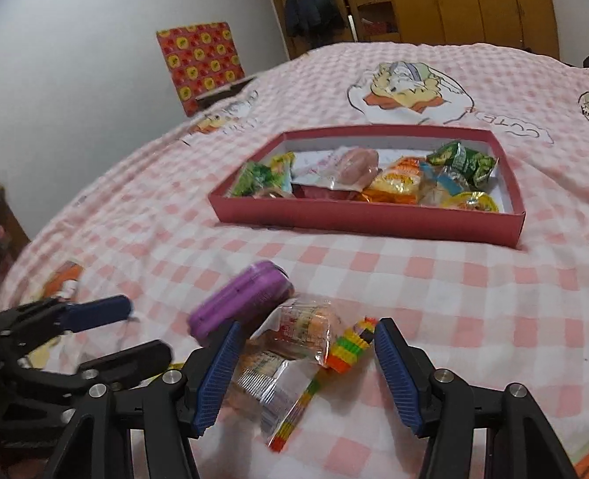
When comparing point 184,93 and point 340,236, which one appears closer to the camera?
point 340,236

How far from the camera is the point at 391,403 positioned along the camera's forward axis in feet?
0.327

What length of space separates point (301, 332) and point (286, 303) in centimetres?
1.7

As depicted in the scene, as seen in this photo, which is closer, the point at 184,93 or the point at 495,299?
the point at 495,299

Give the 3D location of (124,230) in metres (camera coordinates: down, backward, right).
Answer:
(-0.014, -0.310, -0.227)

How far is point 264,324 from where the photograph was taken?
119mm

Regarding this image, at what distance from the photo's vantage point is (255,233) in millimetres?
228

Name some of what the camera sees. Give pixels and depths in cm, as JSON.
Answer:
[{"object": "thin rainbow-striped candy strip", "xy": [345, 349], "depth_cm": 10.4}, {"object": "purple oval tin", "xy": [239, 299], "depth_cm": 12.1}]

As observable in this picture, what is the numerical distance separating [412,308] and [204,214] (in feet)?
0.774

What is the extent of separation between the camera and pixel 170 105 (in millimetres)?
1687

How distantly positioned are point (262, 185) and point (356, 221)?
116 millimetres

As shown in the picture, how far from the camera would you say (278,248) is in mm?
195

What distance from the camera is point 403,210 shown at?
0.563 feet

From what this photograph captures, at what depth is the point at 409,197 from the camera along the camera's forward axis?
0.650ft

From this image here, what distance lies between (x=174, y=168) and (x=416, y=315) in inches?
18.52

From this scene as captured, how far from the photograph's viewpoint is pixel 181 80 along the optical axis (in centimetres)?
170.9

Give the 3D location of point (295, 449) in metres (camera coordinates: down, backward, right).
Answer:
(0.090, -0.091, -0.001)

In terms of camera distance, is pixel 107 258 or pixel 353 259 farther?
pixel 107 258
